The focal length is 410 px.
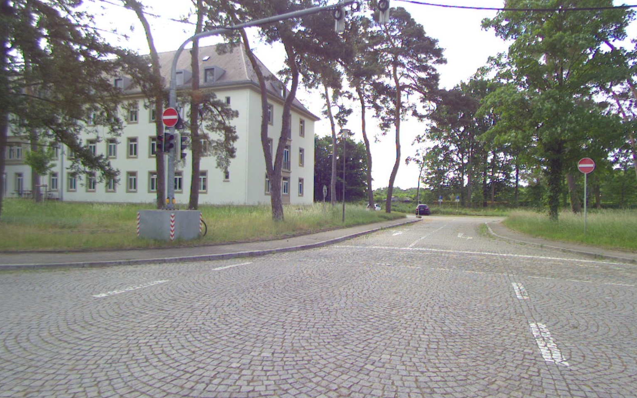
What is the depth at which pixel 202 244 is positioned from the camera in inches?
507

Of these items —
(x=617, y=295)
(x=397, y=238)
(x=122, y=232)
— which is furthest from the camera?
(x=397, y=238)

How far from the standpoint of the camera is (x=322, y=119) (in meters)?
47.9

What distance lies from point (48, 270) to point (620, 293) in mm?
10657

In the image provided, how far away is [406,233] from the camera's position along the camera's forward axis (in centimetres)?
1887

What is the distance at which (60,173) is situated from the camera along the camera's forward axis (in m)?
47.4

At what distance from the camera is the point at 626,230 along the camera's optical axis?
14479 mm

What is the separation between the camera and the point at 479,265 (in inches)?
389

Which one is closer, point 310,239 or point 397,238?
point 310,239

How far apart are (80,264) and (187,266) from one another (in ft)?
8.92

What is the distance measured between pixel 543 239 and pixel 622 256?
4.26 meters

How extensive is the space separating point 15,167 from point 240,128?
31702 millimetres

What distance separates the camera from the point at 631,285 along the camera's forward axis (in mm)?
7737

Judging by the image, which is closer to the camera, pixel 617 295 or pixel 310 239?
pixel 617 295

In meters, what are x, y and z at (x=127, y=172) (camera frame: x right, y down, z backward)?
(-20.46, -2.72, -44.17)

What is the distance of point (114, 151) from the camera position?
44.5 meters

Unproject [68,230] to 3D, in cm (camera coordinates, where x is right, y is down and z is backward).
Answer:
(-868, 105, -1432)

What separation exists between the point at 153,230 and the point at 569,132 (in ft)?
65.3

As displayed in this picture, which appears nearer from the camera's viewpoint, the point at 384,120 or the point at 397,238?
the point at 397,238

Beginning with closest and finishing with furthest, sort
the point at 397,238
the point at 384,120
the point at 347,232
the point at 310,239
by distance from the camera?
the point at 310,239, the point at 397,238, the point at 347,232, the point at 384,120

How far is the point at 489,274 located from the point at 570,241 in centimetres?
978

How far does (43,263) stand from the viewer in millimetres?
9374

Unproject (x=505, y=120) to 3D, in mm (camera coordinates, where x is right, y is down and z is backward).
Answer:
(10303, -4152, -22588)
